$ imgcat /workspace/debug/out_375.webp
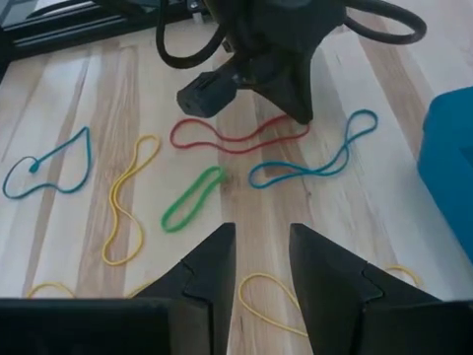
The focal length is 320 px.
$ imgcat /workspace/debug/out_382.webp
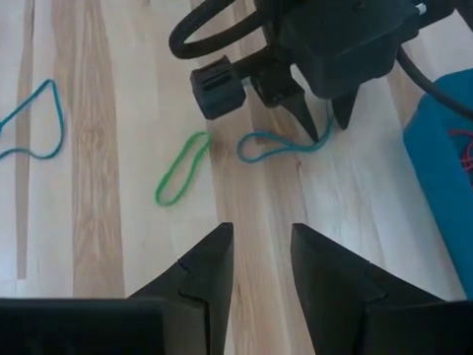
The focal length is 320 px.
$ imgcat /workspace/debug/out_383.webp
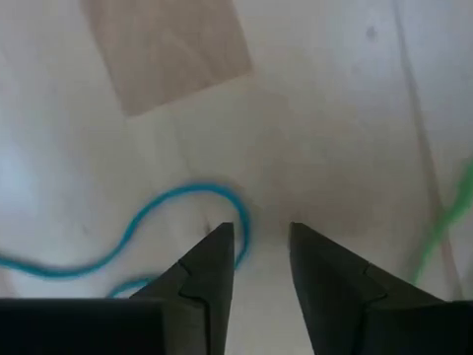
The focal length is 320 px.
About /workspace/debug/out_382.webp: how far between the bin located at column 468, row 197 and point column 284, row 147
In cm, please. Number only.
14.3
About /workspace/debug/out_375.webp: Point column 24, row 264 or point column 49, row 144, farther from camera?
point column 49, row 144
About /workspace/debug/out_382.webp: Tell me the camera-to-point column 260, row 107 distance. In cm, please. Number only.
30.5
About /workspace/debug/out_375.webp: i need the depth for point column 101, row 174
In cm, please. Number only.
33.7
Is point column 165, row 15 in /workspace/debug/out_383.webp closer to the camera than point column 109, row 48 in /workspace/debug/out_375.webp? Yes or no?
yes
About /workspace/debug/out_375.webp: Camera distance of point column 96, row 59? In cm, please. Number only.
45.0
